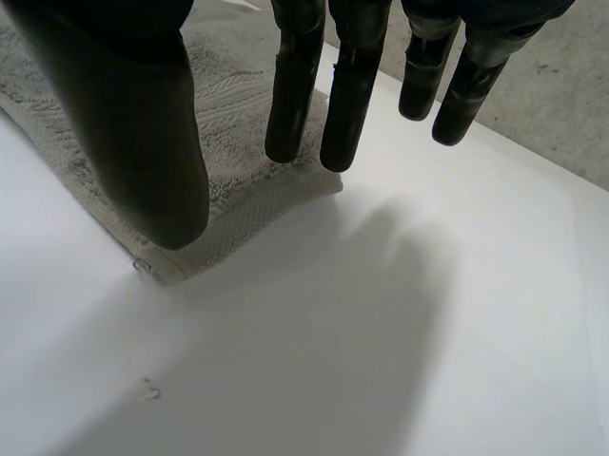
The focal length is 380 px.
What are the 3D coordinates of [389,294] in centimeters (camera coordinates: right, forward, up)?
(6.3, 26.9, -5.0)

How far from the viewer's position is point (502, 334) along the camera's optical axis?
272 mm

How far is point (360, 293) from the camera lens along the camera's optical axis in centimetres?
26.3

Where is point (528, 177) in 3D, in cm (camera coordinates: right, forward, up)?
(27.4, 44.8, 5.8)

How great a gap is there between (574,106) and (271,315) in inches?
22.37

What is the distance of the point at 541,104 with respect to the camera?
562 millimetres

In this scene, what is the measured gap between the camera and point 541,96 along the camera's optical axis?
21.99 inches

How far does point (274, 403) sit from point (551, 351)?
211mm

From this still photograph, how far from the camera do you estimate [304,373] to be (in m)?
0.214

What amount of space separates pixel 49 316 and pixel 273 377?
0.122 meters

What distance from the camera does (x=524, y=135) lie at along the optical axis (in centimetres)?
58.6

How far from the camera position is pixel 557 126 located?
0.560 metres

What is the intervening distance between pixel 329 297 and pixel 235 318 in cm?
6.6

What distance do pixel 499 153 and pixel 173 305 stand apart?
0.445 metres

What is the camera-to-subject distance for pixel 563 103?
547 millimetres

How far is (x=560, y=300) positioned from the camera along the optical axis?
1.016 ft

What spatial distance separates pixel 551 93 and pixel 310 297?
53.4cm

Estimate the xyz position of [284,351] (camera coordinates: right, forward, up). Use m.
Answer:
(-0.010, 0.220, -0.074)
